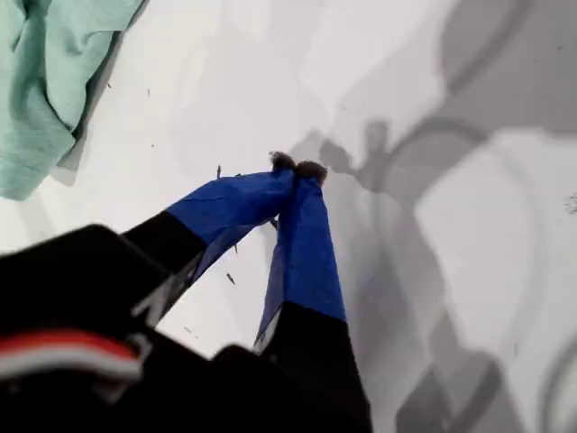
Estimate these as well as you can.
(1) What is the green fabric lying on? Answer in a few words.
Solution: A white surface
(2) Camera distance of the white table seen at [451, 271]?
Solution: 19.0 centimeters.
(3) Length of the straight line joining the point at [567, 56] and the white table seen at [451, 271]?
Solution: 9.1 centimeters or so.
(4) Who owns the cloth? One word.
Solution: Unknown
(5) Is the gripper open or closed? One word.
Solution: Closed
